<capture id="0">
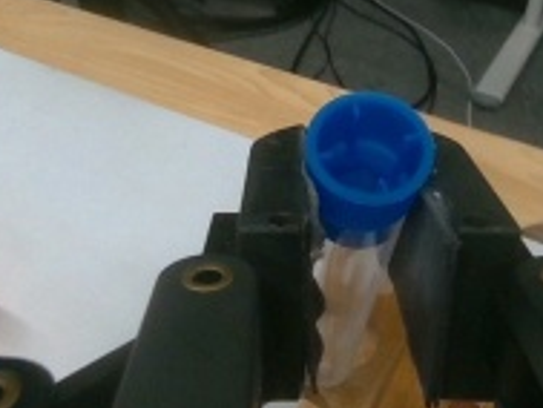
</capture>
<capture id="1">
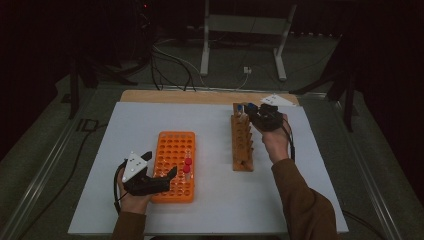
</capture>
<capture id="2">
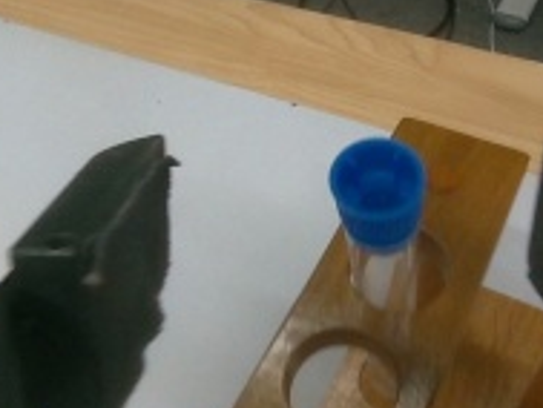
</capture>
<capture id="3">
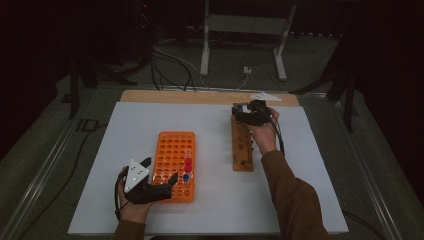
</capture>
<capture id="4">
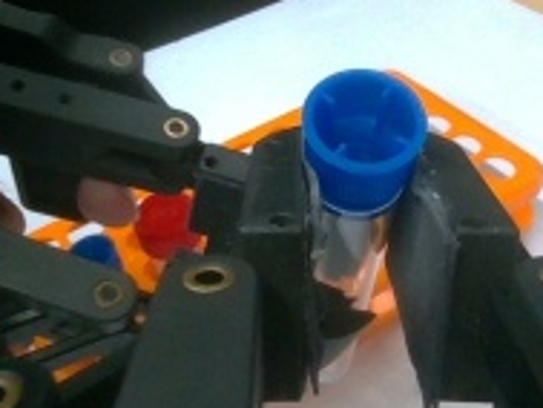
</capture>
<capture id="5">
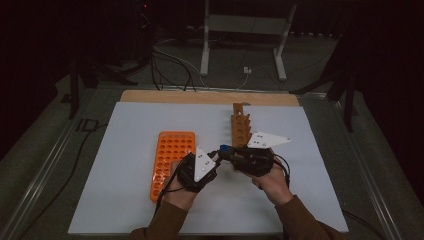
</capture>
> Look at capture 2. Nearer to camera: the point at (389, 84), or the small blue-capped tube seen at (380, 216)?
the small blue-capped tube seen at (380, 216)
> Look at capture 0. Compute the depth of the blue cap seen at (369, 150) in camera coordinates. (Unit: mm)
87mm
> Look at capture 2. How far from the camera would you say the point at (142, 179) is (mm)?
84mm
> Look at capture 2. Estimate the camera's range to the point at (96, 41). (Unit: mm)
386mm
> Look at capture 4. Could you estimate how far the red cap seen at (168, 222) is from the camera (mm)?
197mm
